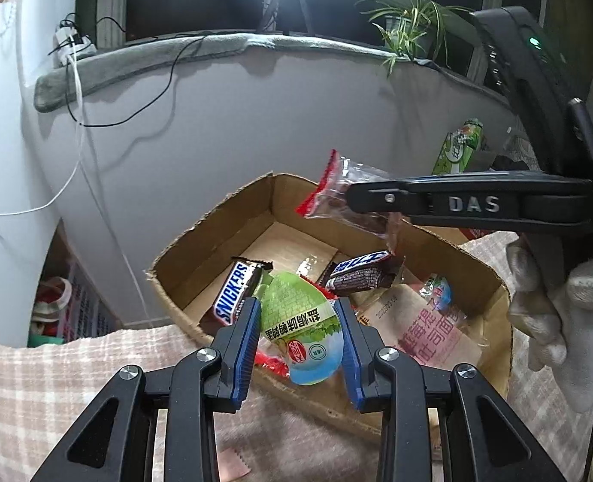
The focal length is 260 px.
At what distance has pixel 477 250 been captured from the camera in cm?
30.6

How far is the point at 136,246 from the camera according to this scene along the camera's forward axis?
22.90 inches

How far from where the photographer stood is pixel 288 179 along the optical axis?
26.0 centimetres

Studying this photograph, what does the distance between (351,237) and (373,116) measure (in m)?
0.463

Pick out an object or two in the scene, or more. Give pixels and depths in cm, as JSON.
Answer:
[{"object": "cardboard box", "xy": [225, 226], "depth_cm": 22.9}]

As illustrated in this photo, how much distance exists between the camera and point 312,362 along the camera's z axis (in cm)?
10.0

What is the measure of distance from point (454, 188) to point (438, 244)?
0.509ft

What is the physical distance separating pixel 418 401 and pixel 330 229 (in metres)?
0.219

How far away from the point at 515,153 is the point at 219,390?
1.361m

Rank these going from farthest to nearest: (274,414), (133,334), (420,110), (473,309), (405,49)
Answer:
(420,110) → (405,49) → (473,309) → (133,334) → (274,414)

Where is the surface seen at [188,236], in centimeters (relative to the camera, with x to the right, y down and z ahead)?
(-8.3, -0.3, 19.0)

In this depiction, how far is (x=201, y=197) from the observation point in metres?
0.566

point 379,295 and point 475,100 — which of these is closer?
point 379,295

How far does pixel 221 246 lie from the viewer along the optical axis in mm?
232

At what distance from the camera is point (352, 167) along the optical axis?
182 millimetres

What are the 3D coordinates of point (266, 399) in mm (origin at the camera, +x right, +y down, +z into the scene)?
(-22, 115, 166)

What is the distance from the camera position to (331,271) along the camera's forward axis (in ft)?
0.766

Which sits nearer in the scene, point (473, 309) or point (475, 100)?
point (473, 309)
